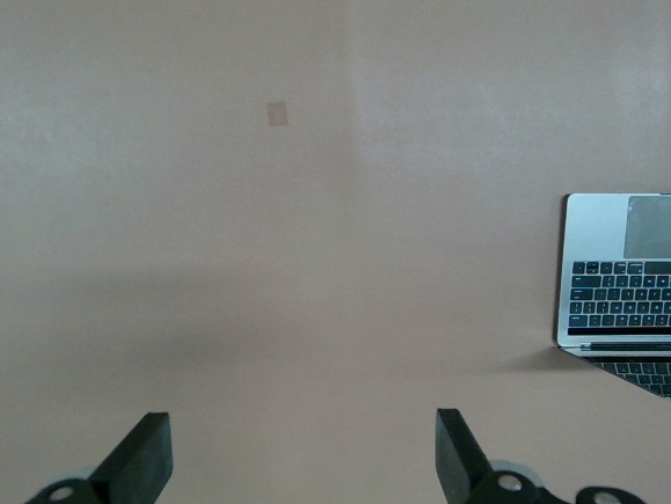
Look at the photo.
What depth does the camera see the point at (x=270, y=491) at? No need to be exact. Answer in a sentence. Relative to the camera, the point at (x=270, y=491) sits at a depth of 0.64 m.
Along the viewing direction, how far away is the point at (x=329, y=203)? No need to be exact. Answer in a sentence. Looking through the camera, the point at (x=329, y=203) is about 0.59 m away.
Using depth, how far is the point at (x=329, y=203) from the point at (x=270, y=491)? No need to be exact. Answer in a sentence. The actual distance between the point at (x=329, y=203) and the point at (x=270, y=491) is close to 0.42 m.
